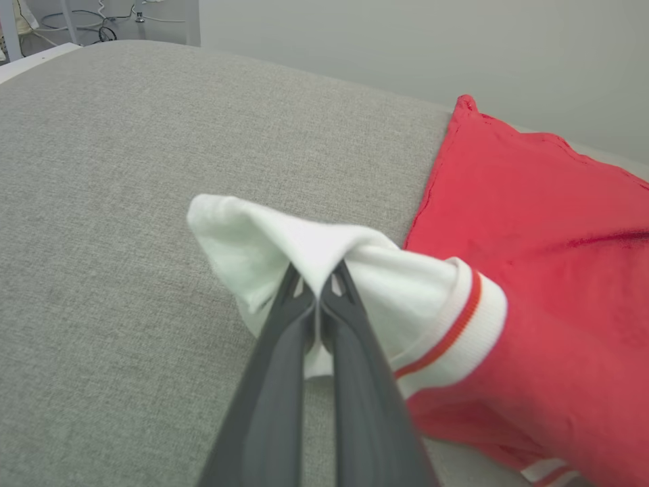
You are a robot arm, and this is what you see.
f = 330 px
For point (329, 310) and point (136, 314), whose distance to the camera is larger?
[A] point (329, 310)
[B] point (136, 314)
[B] point (136, 314)
how far away is point (508, 71) from the camera in this shot
[A] 26.6 centimetres
[B] 12.9 centimetres
[C] 54.8 centimetres
[D] 6.2 centimetres
[C] 54.8 centimetres
Let me know the depth of point (327, 260).
[A] 6.2 centimetres
[B] 8.8 centimetres
[B] 8.8 centimetres
